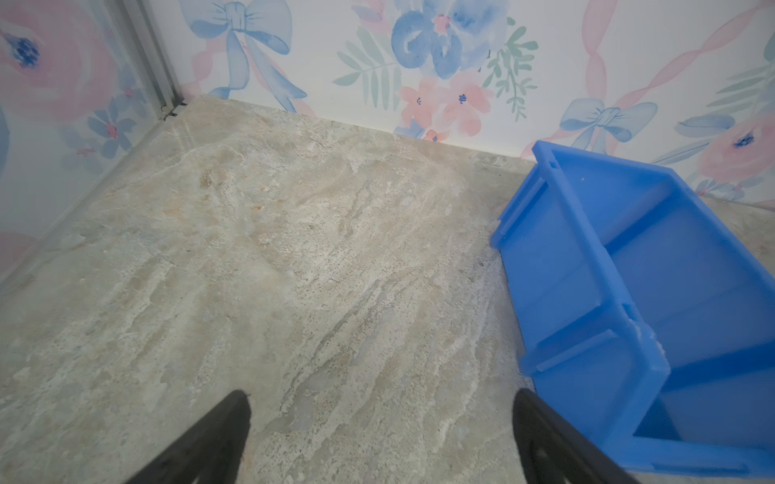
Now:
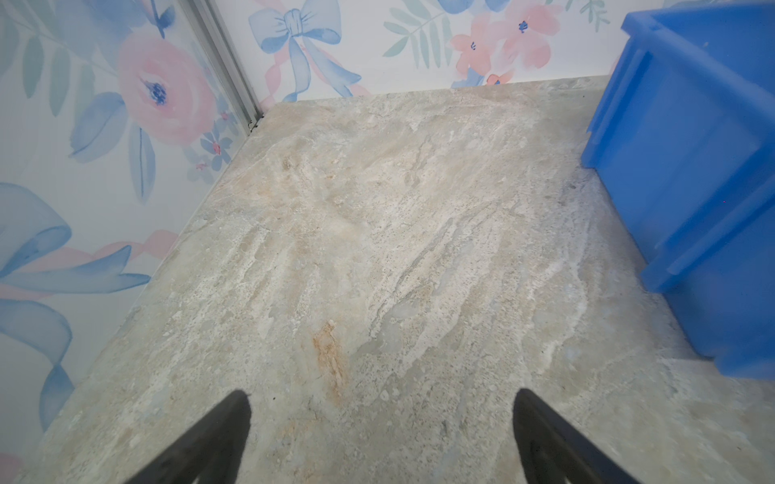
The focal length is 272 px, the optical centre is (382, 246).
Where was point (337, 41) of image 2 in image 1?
[285, 52]
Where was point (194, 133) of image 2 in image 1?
[79, 110]
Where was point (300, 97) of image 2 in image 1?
[234, 95]
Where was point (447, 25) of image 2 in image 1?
[398, 75]
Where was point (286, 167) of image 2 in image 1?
[205, 183]
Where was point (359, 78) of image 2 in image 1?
[304, 95]
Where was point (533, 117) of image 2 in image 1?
[459, 185]
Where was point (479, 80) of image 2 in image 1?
[420, 131]
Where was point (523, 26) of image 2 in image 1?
[462, 98]
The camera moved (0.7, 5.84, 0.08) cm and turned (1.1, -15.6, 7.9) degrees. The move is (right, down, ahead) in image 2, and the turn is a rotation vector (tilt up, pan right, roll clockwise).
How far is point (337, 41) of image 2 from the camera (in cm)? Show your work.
Same point in image 1: (285, 52)
Lens distortion: small, but non-square pixels can throw off triangulation
Depth ≈ 41.6 cm
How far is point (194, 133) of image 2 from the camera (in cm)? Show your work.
Same point in image 1: (79, 110)
Lens distortion: small
With the camera's turn undone = (79, 110) rotated by (-1.1, 15.6, -7.9) degrees = (199, 174)
Shift in y = 174 - 133 = 41 px
Pixels from centre = 174 - 246 = -72 px
Depth = (focal length · move down - pixels from centre · move ahead) / shift = (272 · 5.84 - (-72) · 0.08) / 41 = (1588.48 - (-5.76)) / 41 = 1594.24 / 41 = 38.9 cm
